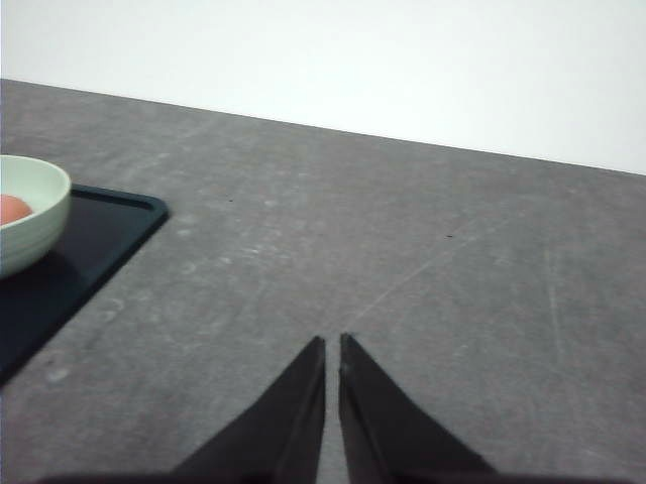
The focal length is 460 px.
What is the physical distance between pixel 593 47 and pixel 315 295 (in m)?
0.550

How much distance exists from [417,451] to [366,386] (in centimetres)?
2.3

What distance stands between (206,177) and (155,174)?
2.11 inches

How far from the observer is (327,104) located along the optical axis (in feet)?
2.324

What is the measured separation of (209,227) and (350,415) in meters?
0.351

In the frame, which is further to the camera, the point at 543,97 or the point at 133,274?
the point at 543,97

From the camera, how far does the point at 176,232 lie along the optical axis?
1.344ft

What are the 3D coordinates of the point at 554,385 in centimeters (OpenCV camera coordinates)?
(14.6, 9.5, 30.1)

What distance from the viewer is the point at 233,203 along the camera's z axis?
18.45 inches

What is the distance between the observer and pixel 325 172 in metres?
0.566

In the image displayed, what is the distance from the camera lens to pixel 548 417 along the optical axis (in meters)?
0.278

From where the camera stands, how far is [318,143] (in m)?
0.658

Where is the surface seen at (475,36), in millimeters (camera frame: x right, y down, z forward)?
(200, -283, 636)

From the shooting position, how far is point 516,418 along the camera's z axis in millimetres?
274

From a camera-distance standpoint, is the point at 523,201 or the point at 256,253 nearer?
the point at 256,253

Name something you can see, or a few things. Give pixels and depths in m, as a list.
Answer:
- brownish egg (13, 210): 0.324 m
- tray (97, 236): 0.383 m

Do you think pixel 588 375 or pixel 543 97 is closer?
pixel 588 375

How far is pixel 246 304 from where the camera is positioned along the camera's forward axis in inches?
13.23
